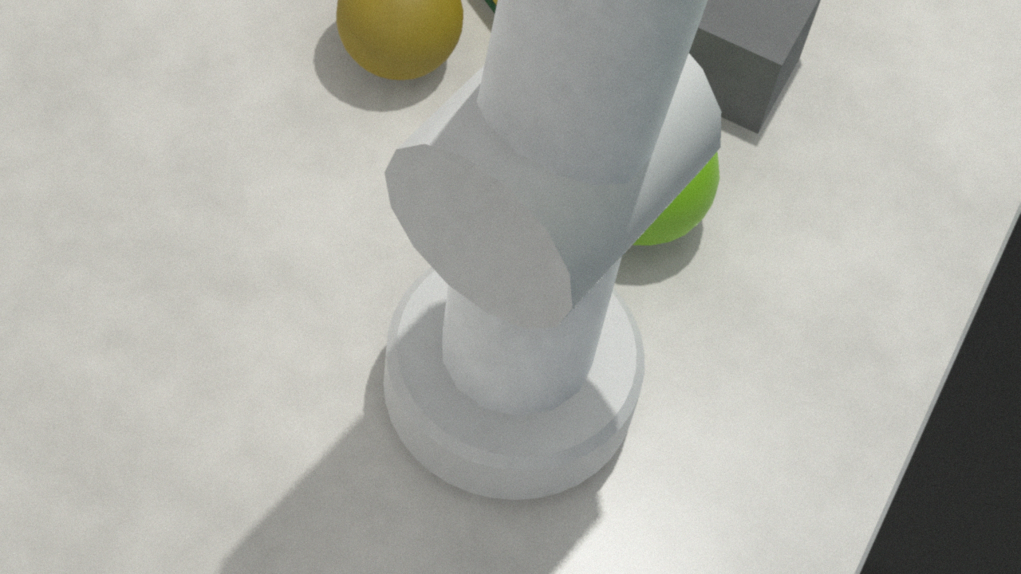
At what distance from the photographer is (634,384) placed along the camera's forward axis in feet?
2.51

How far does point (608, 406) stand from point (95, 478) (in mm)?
204

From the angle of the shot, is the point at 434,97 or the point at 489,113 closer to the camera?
the point at 489,113

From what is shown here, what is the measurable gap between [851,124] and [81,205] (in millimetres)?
349

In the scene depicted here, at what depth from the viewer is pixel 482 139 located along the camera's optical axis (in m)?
0.61

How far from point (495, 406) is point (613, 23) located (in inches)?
9.56

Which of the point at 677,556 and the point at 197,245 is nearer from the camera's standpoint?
the point at 677,556

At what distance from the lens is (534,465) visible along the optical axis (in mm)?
744

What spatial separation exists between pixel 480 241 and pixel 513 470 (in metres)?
0.14

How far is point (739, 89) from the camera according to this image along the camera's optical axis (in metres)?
0.86

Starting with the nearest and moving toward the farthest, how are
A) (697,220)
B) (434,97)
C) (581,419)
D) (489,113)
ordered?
1. (489,113)
2. (581,419)
3. (697,220)
4. (434,97)

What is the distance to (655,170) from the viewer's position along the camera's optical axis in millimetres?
632

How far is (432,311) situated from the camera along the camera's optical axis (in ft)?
2.53

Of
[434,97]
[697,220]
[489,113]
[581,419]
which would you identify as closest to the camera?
[489,113]

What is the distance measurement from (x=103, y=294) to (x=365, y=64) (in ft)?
0.51

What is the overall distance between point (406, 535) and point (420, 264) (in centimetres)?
12.6

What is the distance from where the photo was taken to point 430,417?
747 mm

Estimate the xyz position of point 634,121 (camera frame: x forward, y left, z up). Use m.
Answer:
(0.589, -0.038, 0.051)

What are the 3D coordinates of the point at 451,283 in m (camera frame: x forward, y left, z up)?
(0.668, 0.020, 0.001)

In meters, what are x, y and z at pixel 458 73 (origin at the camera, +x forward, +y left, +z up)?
(0.879, 0.024, 0.098)

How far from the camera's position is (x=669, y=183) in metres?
0.64

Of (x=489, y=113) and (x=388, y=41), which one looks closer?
(x=489, y=113)

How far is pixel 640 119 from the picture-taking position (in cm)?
59.0
